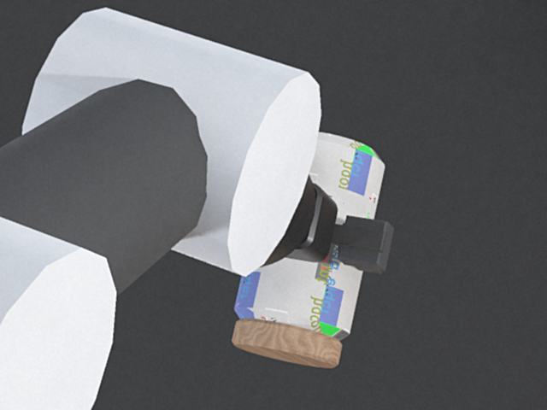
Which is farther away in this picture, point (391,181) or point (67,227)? point (391,181)
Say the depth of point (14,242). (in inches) 17.3
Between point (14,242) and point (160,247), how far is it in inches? 5.3
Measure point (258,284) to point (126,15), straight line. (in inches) 8.7
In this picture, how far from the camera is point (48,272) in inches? 17.0
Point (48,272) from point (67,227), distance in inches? 2.8
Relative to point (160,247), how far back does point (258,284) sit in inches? 10.1
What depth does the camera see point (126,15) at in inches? 25.9
